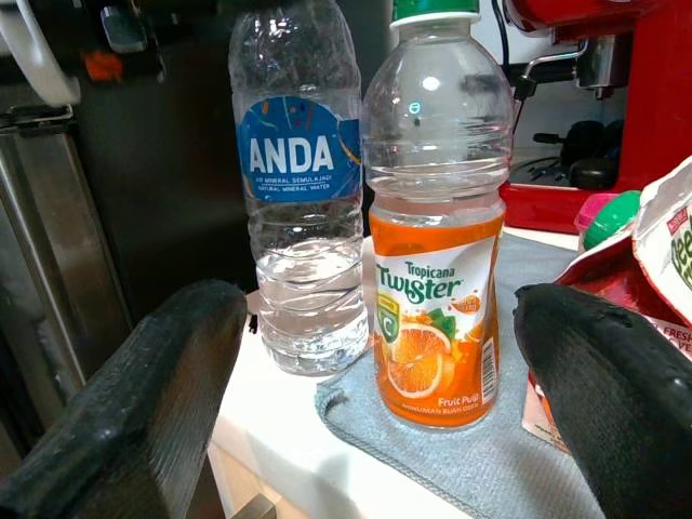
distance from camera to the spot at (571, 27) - 38.8 centimetres
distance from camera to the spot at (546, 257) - 35.6 centimetres
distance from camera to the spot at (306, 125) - 19.2 centimetres
